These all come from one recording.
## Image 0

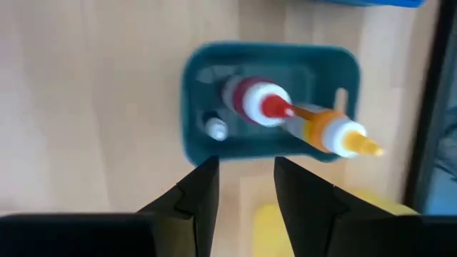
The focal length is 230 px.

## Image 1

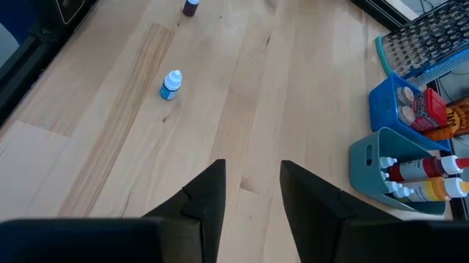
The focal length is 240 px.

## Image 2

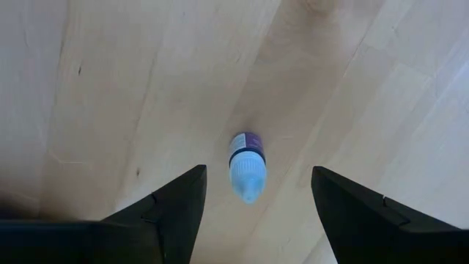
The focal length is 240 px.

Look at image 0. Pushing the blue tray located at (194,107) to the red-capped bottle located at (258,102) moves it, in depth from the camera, closer
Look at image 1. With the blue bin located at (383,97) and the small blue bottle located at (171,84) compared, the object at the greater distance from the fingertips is the blue bin.
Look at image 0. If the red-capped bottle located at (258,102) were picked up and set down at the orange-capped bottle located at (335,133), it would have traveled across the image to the right.
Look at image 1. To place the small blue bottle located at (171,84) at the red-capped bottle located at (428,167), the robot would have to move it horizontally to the right in the image.
